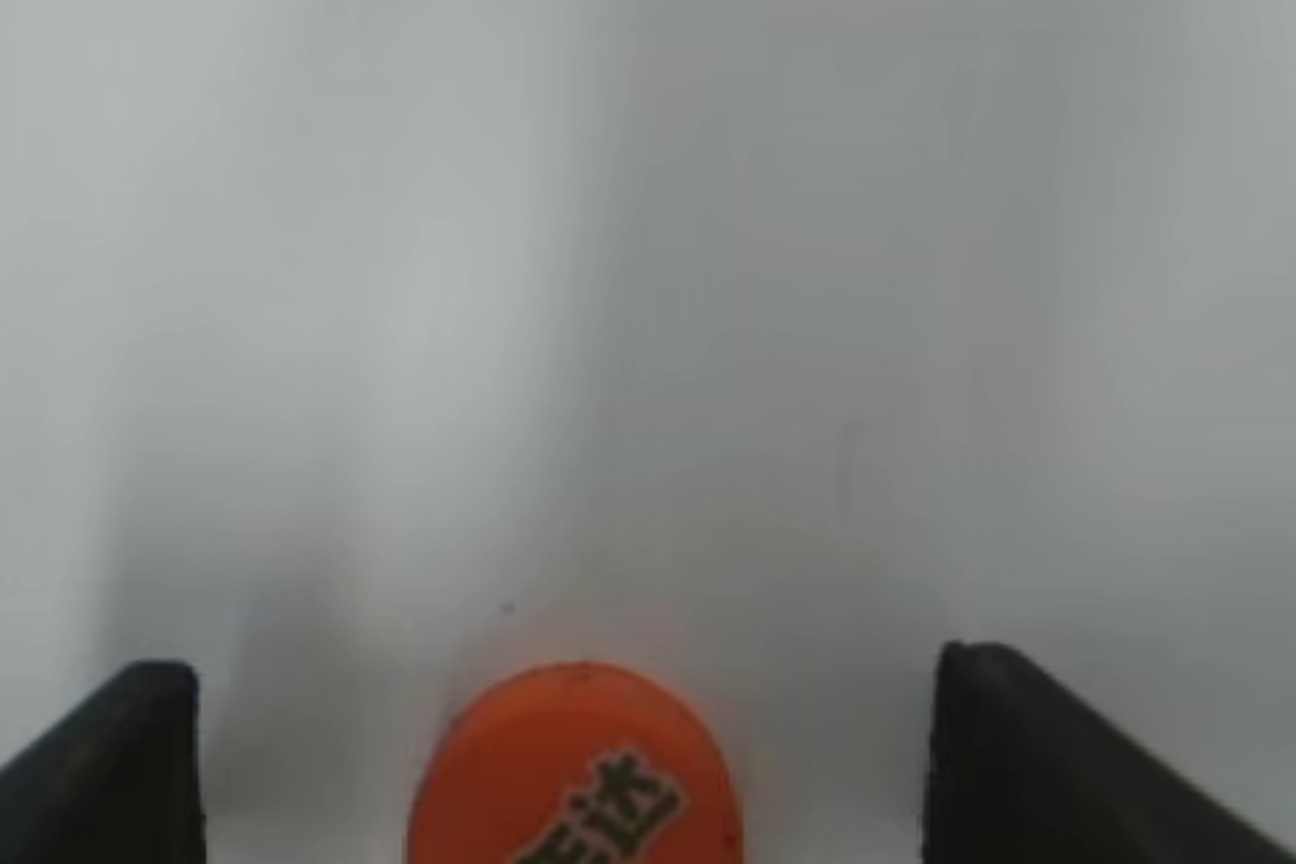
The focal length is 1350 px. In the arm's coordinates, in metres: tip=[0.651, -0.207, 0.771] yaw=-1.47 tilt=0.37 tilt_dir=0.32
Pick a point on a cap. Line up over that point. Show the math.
Cap: pixel (573, 846)
Spot straight below the gripper: (573, 761)
Error right in the image ≈ 0.001 m
Error up in the image ≈ -0.003 m
Image right, in the arm's axes = (cos(yaw), sin(yaw)) = (cos(-1.47), sin(-1.47)) = (0.101, -0.995)
Image up, in the arm's axes = (-sin(yaw), cos(yaw)) = (0.995, 0.101)
Move = error right × image right + error up × image up = 0.001 × (0.101, -0.995) + (-0.003) × (0.995, 0.101) = (-0.003, -0.001) m
Target = tip + move = (0.651, -0.207) + (-0.003, -0.001) = (0.648, -0.208) m
Length of the move = √((-0.003)² + (-0.001)²) = 0.003 m
Lined up before moving (within 0.02 m)? 0.003 < 0.02, so yes
